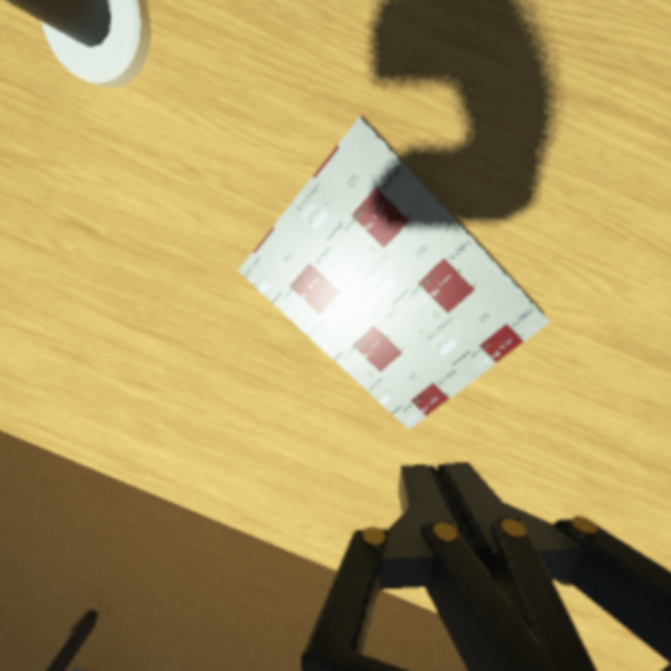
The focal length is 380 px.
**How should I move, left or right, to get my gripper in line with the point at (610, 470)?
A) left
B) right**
B)

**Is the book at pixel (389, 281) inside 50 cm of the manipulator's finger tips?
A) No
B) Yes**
B)

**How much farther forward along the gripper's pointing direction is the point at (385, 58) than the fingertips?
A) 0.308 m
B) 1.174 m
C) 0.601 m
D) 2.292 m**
A)

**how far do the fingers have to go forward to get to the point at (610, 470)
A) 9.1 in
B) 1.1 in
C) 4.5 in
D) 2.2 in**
A)

